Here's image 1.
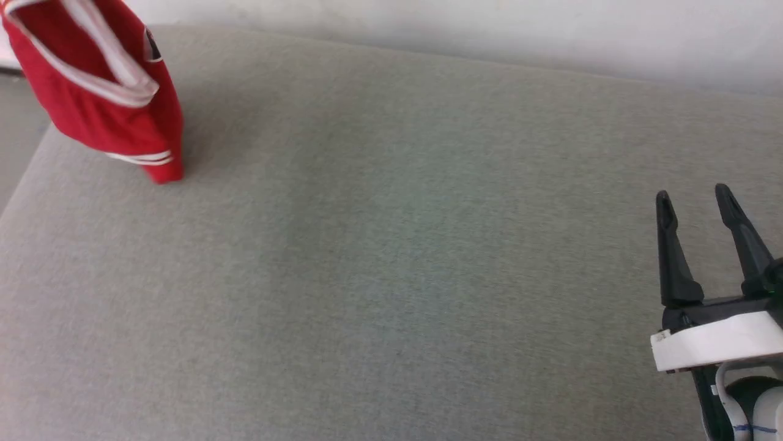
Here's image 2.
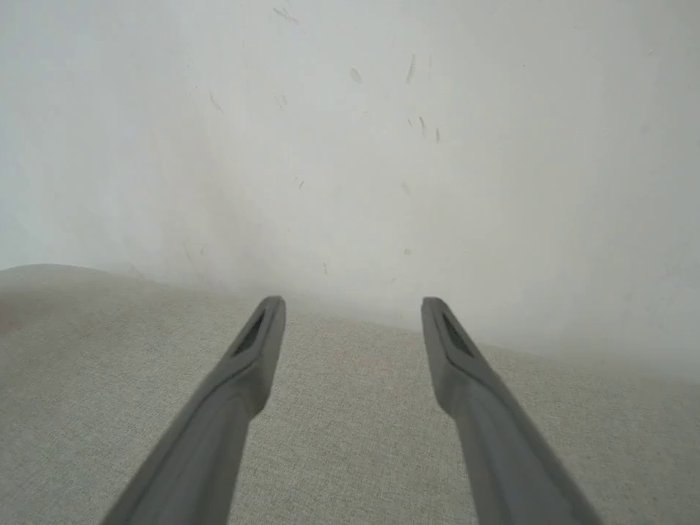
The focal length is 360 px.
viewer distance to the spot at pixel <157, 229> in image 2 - 637mm
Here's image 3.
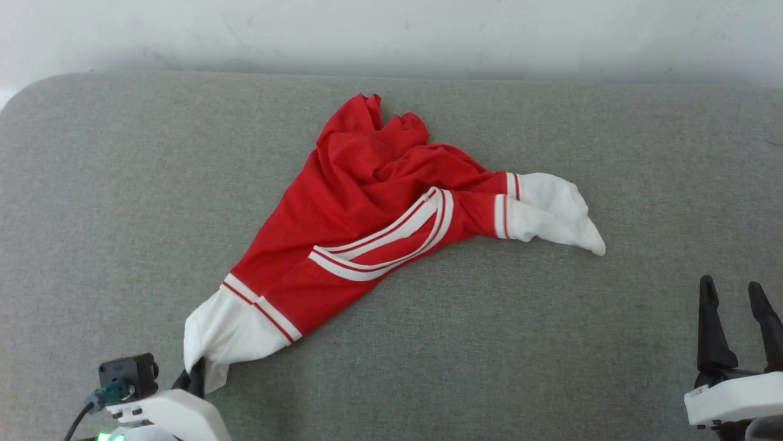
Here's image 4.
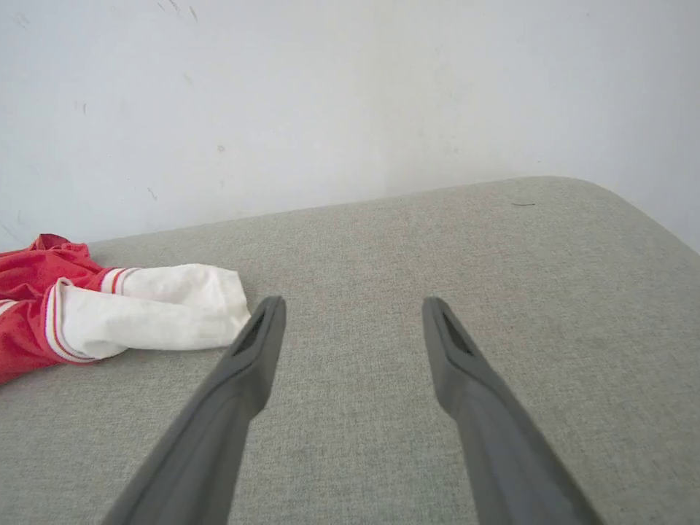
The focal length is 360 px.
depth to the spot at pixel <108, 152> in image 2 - 593mm
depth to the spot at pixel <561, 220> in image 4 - 317mm
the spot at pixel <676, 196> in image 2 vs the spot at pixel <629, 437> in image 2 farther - the spot at pixel <676, 196> in image 2
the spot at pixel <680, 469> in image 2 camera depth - 246mm
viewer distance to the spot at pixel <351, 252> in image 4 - 305mm
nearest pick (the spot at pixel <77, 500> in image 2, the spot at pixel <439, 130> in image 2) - the spot at pixel <77, 500> in image 2
